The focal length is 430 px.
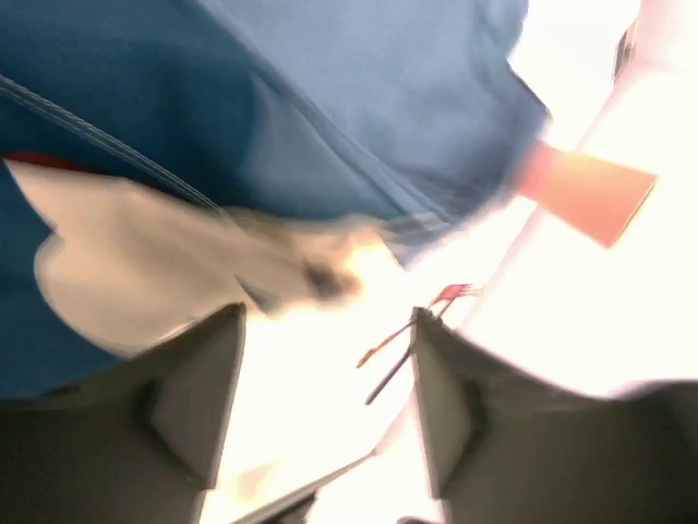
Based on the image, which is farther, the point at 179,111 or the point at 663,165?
the point at 663,165

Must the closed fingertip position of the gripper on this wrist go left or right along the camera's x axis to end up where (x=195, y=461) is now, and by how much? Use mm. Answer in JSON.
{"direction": "left", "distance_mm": 26}

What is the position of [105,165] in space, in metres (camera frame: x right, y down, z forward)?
(-0.082, -0.035, 0.148)

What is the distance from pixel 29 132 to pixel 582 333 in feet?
2.233

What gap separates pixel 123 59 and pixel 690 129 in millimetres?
720

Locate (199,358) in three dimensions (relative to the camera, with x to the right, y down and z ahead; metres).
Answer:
(-0.032, 0.021, 0.096)

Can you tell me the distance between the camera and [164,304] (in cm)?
16.6

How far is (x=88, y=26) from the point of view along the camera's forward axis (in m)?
0.124

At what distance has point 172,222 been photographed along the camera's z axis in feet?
0.521

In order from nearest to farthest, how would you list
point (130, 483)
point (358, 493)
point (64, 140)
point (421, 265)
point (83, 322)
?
point (130, 483) → point (64, 140) → point (83, 322) → point (421, 265) → point (358, 493)

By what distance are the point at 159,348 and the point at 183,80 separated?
101mm

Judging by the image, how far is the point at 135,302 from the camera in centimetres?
16.0

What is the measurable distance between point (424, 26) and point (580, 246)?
1.694 ft

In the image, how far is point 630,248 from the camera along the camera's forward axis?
0.602 meters

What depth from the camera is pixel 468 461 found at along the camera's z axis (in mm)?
63

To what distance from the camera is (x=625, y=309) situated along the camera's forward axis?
598 mm

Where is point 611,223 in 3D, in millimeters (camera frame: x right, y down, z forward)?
(269, -43, 421)

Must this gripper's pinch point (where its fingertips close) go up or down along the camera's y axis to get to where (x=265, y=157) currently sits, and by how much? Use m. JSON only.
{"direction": "up", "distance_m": 0.066}

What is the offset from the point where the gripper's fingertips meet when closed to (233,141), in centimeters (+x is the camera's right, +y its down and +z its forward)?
(-4.0, -6.9, 3.0)

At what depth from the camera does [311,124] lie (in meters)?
0.207

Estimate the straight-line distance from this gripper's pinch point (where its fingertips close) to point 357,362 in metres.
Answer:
0.308

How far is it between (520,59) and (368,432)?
0.523m

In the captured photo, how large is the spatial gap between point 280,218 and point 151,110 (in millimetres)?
79

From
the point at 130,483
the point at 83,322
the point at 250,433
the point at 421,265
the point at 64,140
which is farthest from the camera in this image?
the point at 421,265

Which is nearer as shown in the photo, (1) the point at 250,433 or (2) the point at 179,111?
(2) the point at 179,111

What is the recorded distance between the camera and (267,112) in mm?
185

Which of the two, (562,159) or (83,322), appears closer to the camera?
(83,322)
